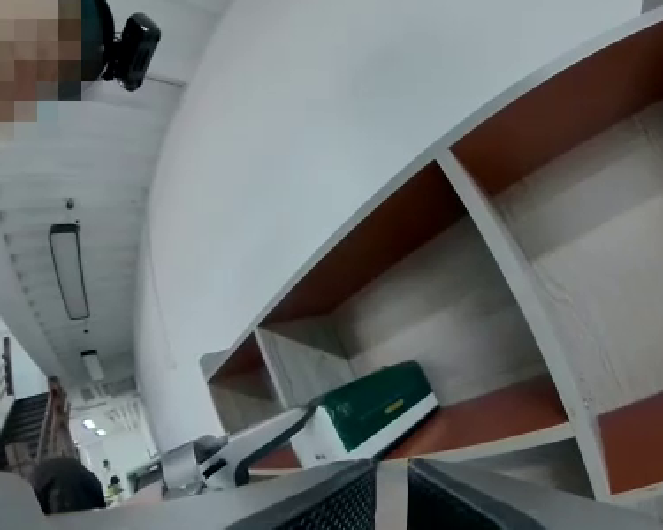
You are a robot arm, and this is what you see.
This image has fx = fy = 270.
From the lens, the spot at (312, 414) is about 22.0 cm away.
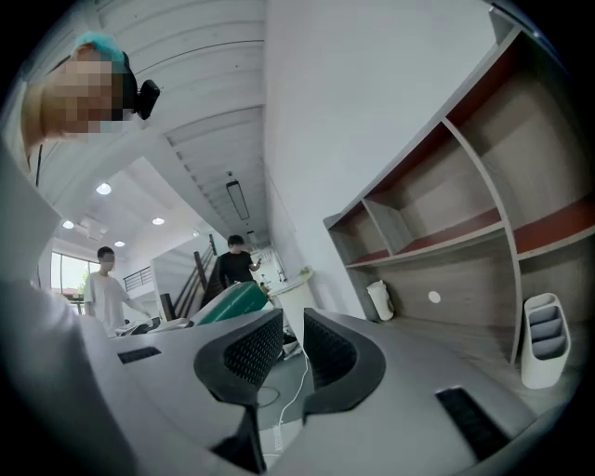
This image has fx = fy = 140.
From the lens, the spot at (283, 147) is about 118.5 cm away.
